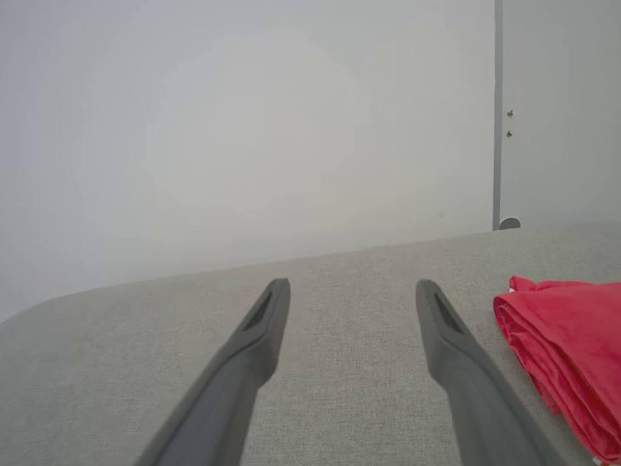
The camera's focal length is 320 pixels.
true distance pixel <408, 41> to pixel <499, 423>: 59.0 cm
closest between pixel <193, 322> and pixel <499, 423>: Pixel <499, 423>
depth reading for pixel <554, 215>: 58.6 cm
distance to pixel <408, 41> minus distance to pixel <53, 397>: 16.9 cm
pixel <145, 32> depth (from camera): 60.1 cm
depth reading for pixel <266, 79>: 59.0 cm
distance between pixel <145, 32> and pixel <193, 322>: 51.8 cm
